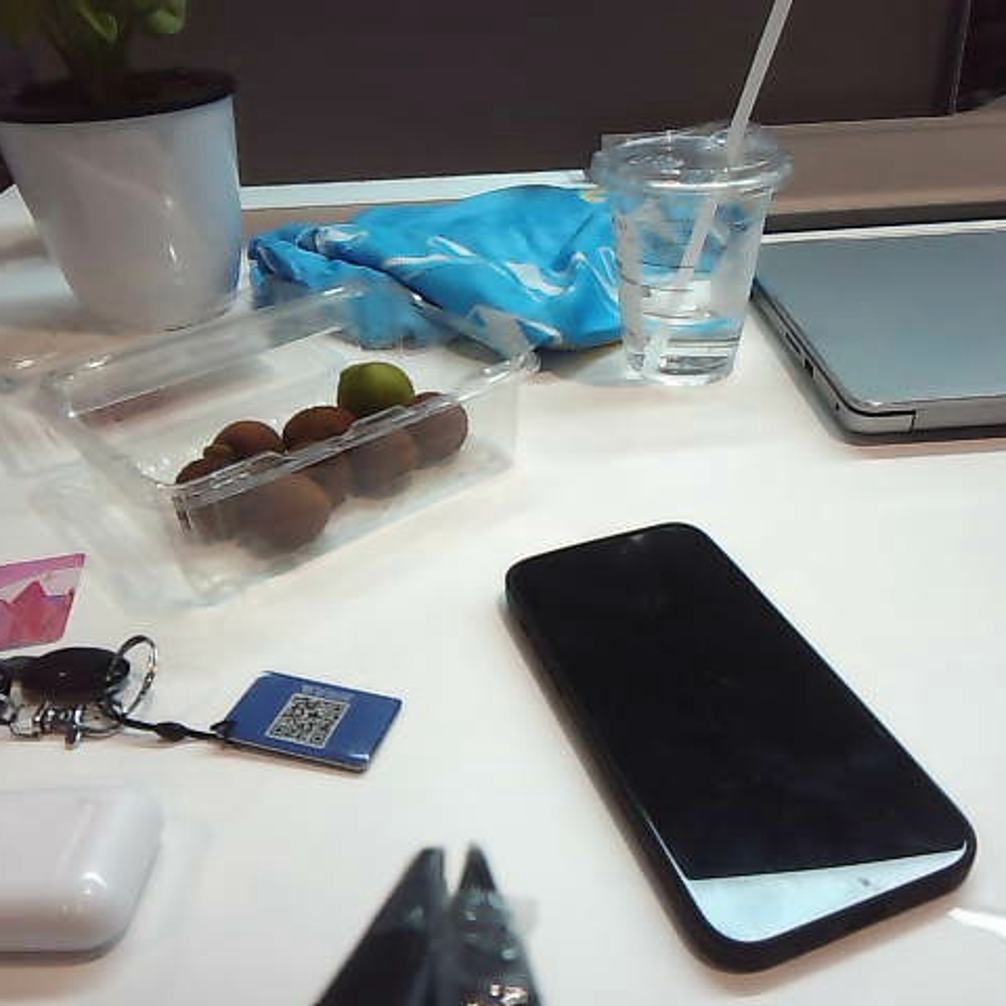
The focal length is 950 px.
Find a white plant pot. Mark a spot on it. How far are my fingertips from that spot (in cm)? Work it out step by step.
Where the fingertips would meet: at (450, 887), depth ≈ 9.5 cm
White plant pot: at (133, 198), depth ≈ 51.6 cm
Ahead = object depth - fingertip depth = 51.6 - 9.5 = 42.1 cm
Right of the fingertips ≈ -21.2 cm
Down from the fingertips ≈ -20.4 cm
Distance = sqrt(ahead^2 + right^2 + down^2) = sqrt(42.1^2 + (-21.2)^2 + (-20.4)^2) = 51.4 cm
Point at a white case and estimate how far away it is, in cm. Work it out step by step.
Pixel: (34, 868)
Opposite edges: (32, 791), (32, 950)
Apparent size = 950 - 791 = 159 px
Actual size ≈ 4.2 cm
Distance = focal length * actual size / apparent size = 950 * 4.2 / 159 = 25.1 cm
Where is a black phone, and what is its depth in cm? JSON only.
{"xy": [789, 826], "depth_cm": 25.3}
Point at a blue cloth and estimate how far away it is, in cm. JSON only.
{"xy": [514, 260], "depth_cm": 56.9}
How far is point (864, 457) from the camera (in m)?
0.43
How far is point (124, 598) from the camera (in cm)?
35.7
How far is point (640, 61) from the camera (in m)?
0.75
